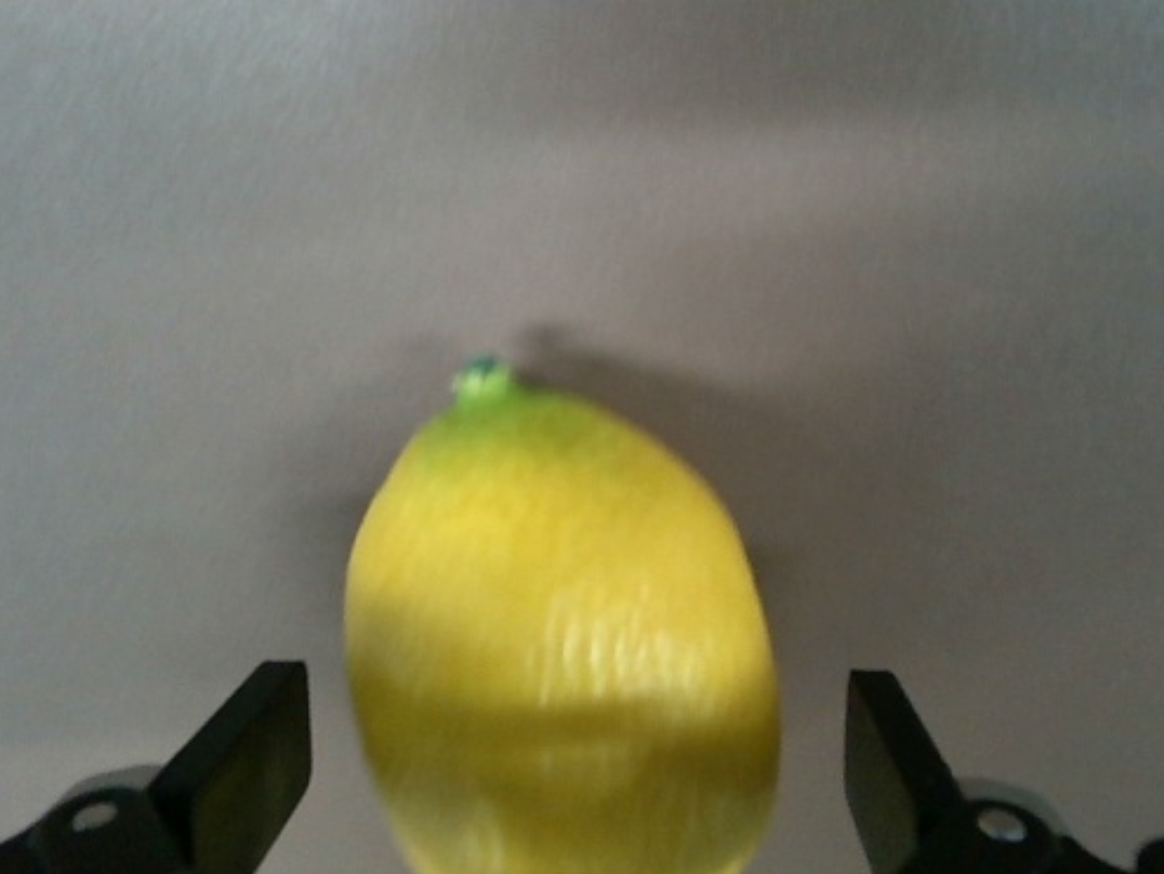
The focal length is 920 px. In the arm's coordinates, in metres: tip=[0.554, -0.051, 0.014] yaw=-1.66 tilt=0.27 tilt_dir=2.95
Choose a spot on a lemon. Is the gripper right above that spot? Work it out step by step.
Lemon: at (559, 653)
Going straight down, the gripper lands at: (583, 676)
Error right in the picture ≈ 0.002 m
Error up in the picture ≈ 0.037 m
Picture right, in the arm's axes = (cos(yaw), sin(yaw)) = (cos(-1.66), sin(-1.66)) = (-0.089, -0.996)
Picture up, in the arm's axes = (-sin(yaw), cos(yaw)) = (0.996, -0.089)
Move = error right × picture right + error up × picture up = 0.002 × (-0.089, -0.996) + 0.037 × (0.996, -0.089) = (0.037, -0.005) m
Goal = tip + move = (0.554, -0.051) + (0.037, -0.005) = (0.591, -0.056) m
Length of the move = √(0.037² + (-0.005)²) = 0.037 m
Lined up (within 0.02 m)? 0.037 ≥ 0.02, so no
